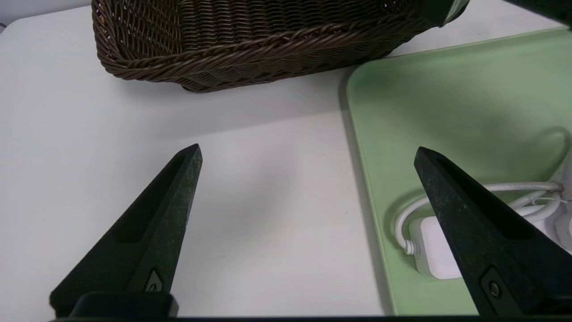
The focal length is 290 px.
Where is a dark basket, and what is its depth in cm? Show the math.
Location: (145, 45)
Edge pixels: (96, 46), (398, 46)
Span in pixels = 398 - 96 = 302 px
Physical span: about 26.2 cm
Depth = focal length * physical span / span in pixels = 290 * 26.2 / 302 = 25.2 cm
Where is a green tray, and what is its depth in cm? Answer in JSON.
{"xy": [471, 101], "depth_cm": 28.5}
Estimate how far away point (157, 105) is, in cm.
32.7
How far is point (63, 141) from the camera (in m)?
0.328
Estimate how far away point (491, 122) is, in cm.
27.7
